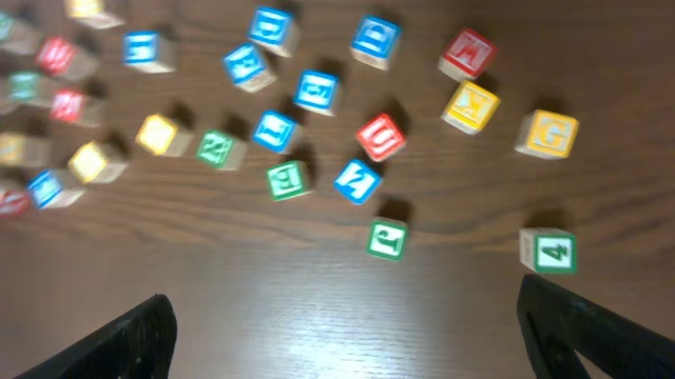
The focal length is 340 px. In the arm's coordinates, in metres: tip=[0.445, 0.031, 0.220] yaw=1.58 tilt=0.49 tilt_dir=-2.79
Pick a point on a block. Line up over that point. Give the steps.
Block: pixel (544, 140)
Spot straight below the gripper: (376, 235)
Error right in the picture ≈ 0.131 m
Error up in the picture ≈ 0.077 m
Picture right, in the arm's axes = (cos(yaw), sin(yaw)) = (cos(1.58), sin(1.58)) = (-0.009, 1.000)
Picture up, in the arm's axes = (-sin(yaw), cos(yaw)) = (-1.000, -0.009)
Move = error right × picture right + error up × picture up = 0.131 × (-0.009, 1.000) + 0.077 × (-1.000, -0.009) = (-0.078, 0.130) m
Goal = tip + move = (0.445, 0.031) + (-0.078, 0.130) = (0.367, 0.161) m
Distance to move = √((-0.078)² + 0.130²) = 0.152 m
Already lined up (within 0.02 m)? 0.152 ≥ 0.02, so no
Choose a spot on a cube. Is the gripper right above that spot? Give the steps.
Cube: pixel (546, 242)
Spot straight below the gripper: (376, 235)
Error right in the picture ≈ 0.132 m
Error up in the picture ≈ -0.003 m
Picture right, in the arm's axes = (cos(yaw), sin(yaw)) = (cos(1.58), sin(1.58)) = (-0.009, 1.000)
Picture up, in the arm's axes = (-sin(yaw), cos(yaw)) = (-1.000, -0.009)
Move = error right × picture right + error up × picture up = 0.132 × (-0.009, 1.000) + (-0.003) × (-1.000, -0.009) = (0.002, 0.132) m
Goal = tip + move = (0.445, 0.031) + (0.002, 0.132) = (0.447, 0.163) m
Distance to move = √(0.002² + 0.132²) = 0.132 m
Lined up (within 0.02 m)? 0.132 ≥ 0.02, so no
